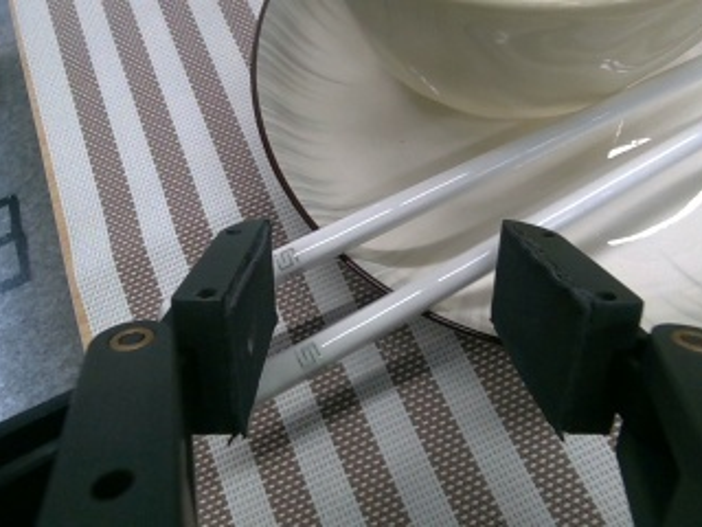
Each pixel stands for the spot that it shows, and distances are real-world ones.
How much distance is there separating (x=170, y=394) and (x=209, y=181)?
4.65 inches

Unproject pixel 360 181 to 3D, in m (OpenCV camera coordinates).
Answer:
(0.003, -0.026, 0.149)

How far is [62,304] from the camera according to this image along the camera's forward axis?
857 millimetres

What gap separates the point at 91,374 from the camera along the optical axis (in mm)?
64

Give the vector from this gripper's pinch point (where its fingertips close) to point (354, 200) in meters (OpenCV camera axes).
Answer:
(-0.010, -0.021, 0.033)

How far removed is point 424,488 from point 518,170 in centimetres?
9.7

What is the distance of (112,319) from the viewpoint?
15.3 centimetres

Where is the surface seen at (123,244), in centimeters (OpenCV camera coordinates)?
(-7.7, -0.6, 16.2)

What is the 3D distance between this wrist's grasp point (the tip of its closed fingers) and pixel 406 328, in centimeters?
3.6

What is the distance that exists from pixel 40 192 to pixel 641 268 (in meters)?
1.077

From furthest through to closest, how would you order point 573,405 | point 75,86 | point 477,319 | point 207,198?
point 75,86 → point 207,198 → point 477,319 → point 573,405

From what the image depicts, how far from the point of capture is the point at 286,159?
132mm

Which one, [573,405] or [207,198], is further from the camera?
[207,198]

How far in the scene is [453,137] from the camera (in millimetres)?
154

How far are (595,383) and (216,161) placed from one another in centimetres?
13.9

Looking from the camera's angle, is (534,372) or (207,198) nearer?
(534,372)

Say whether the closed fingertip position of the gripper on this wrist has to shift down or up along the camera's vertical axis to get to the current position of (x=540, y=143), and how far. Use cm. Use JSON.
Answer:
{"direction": "up", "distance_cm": 3.5}

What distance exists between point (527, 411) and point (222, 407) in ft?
0.292

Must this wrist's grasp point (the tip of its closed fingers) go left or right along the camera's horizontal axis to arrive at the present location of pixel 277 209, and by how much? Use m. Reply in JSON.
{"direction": "left", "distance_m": 0.035}

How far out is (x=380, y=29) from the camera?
0.370 feet

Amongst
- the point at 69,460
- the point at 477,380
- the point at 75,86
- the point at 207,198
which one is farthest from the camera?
the point at 75,86

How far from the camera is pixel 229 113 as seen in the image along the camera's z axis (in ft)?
0.575

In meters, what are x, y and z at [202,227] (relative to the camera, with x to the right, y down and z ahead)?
(-0.050, -0.012, 0.160)

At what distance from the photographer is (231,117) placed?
17.4 centimetres

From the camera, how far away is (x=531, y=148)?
13.1cm

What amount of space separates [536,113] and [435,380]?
3.06 inches
